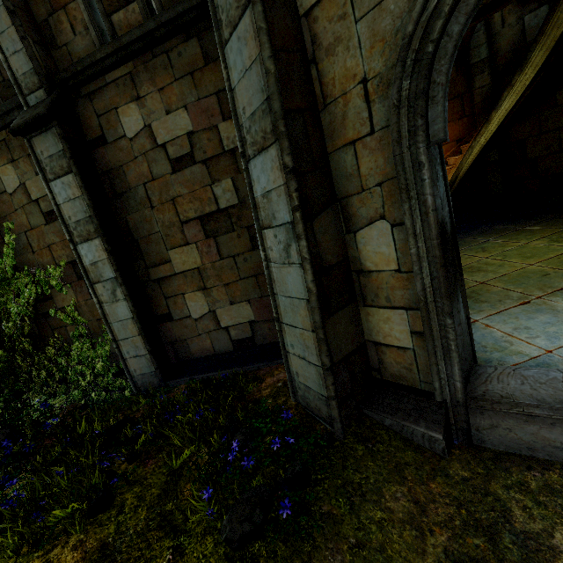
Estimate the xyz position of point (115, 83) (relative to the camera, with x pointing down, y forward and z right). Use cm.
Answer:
(-344, 488, -287)

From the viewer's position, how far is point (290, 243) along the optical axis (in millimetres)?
2986

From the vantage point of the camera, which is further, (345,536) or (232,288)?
(232,288)

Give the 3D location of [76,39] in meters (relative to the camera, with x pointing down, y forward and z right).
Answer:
(-4.17, 4.84, -3.53)

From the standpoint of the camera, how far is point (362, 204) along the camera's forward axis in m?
2.93

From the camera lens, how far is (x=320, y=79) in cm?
283

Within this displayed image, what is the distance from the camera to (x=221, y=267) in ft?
17.1

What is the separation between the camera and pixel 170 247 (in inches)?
210

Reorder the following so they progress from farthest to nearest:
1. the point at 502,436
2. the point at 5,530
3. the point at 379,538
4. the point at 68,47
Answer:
1. the point at 68,47
2. the point at 5,530
3. the point at 502,436
4. the point at 379,538

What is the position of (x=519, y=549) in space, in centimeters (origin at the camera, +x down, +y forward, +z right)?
(196, 206, 174)

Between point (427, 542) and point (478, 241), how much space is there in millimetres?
8146

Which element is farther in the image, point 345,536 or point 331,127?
point 331,127

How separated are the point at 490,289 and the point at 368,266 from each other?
3717 mm

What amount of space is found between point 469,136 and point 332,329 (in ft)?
31.3

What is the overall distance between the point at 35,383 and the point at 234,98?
731 cm

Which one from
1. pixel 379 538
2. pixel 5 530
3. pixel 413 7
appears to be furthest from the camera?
pixel 5 530

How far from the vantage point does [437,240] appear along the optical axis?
97.7 inches

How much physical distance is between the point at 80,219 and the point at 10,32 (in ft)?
10.2

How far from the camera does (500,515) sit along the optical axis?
2.28 meters

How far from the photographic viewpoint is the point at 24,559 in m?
2.89

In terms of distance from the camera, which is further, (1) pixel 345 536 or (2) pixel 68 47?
(2) pixel 68 47

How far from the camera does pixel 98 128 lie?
5.11m

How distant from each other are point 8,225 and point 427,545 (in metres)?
8.53
